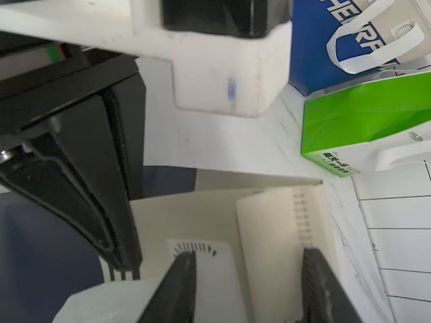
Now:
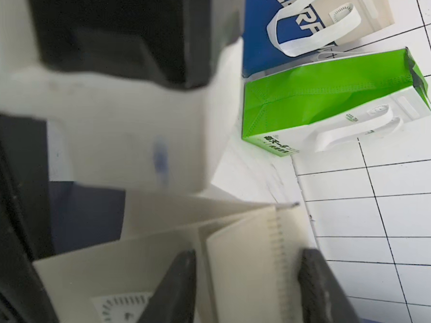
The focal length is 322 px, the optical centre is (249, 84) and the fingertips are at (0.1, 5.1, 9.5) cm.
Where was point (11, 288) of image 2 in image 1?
[115, 216]
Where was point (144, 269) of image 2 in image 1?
[207, 223]
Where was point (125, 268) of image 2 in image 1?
[193, 218]
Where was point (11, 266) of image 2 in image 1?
[117, 197]
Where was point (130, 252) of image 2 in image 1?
[198, 205]
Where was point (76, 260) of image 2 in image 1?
[160, 204]
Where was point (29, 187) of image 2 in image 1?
[132, 144]
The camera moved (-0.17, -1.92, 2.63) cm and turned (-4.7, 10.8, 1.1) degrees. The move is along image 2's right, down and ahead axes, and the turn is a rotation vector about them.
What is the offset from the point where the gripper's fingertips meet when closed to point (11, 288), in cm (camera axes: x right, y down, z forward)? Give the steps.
Match in image 1: (115, 216)
Lens distortion: small
Corrected for the turn = (115, 216) rotated by (4.7, -10.8, -1.1) degrees = (45, 201)
Parallax in y = 201 - 288 = -87 px
Pixels from centre = 201 - 84 = 117 px
Depth = (focal length · move down - pixels from centre · move ahead) / parallax = (322 · (-1.92) - 117 · 2.63) / (-87) = (-618.24 - 307.71) / (-87) = -925.95 / (-87) = 10.6 cm
Right of the camera ≈ -7.8 cm
Down from the camera ≈ 6.3 cm
From the fingertips = (right, down, depth) - fingertips = (-7.8, 6.3, 10.6) - (0.1, 5.1, 9.5) = (-7.9, 1.2, 1.1) cm
If I closed now, would that point be between the fingertips? no
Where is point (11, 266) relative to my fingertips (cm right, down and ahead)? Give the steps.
Match in image 1: (117, 197)
Lens distortion: small
Corrected for the turn = (117, 197) rotated by (4.7, -10.8, -1.1) degrees = (46, 181)
Parallax in y = 181 - 266 = -85 px
Pixels from centre = 181 - 84 = 97 px
Depth = (focal length · move down - pixels from centre · move ahead) / parallax = (322 · (-1.92) - 97 · 2.63) / (-85) = (-618.24 - 255.11) / (-85) = -873.35 / (-85) = 10.3 cm
Right of the camera ≈ -7.6 cm
Down from the camera ≈ 5.5 cm
From the fingertips = (right, down, depth) - fingertips = (-7.6, 5.5, 10.3) - (0.1, 5.1, 9.5) = (-7.7, 0.4, 0.8) cm
If I closed now, would that point be between the fingertips? no
